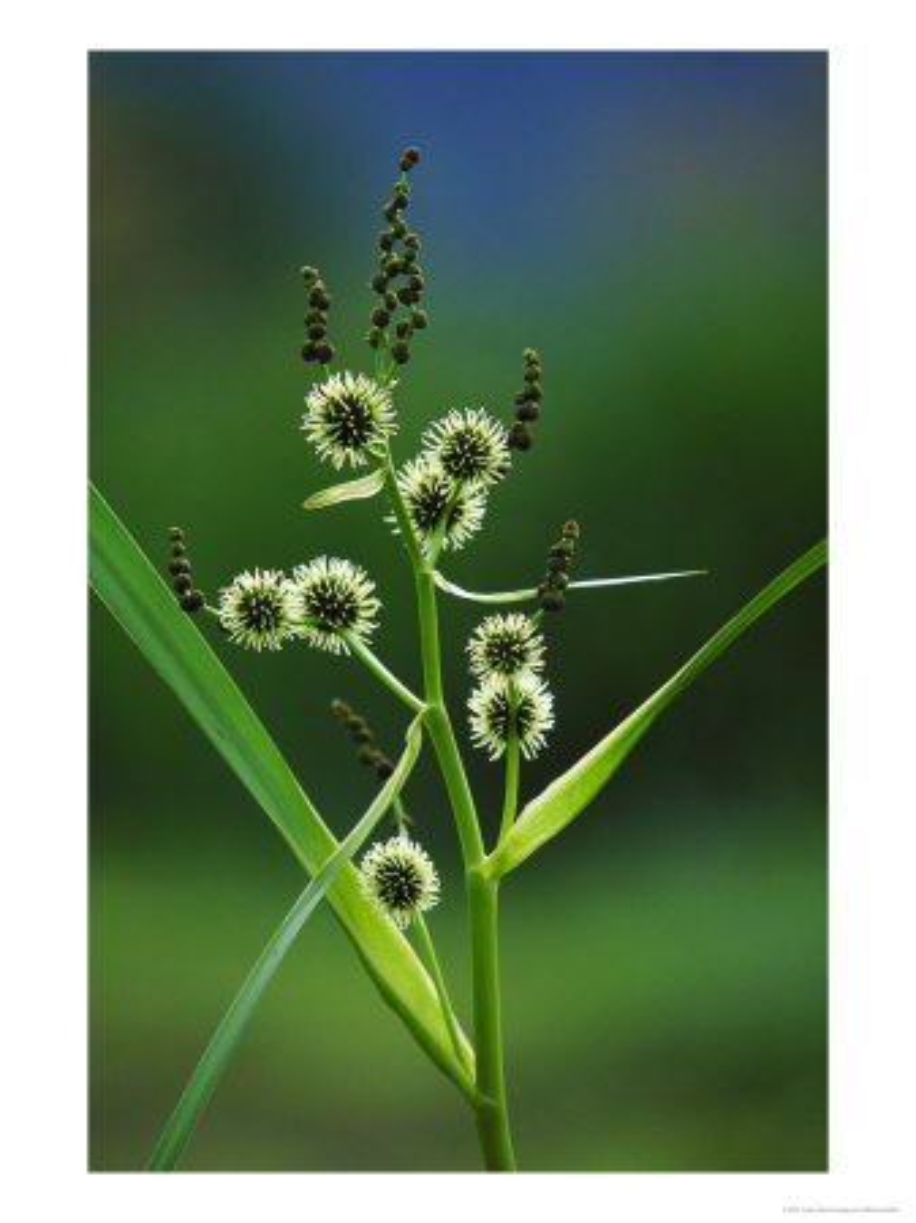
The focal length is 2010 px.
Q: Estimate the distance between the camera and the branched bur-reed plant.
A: 382 mm.
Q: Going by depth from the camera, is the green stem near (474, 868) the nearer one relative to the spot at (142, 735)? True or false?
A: True.
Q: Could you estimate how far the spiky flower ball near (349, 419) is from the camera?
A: 381 mm.
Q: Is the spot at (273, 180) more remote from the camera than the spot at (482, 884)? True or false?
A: True.
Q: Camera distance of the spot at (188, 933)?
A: 469 mm.
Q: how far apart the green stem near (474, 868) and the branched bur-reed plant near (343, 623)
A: 55 mm.
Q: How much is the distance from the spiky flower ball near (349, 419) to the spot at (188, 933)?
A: 148 mm.
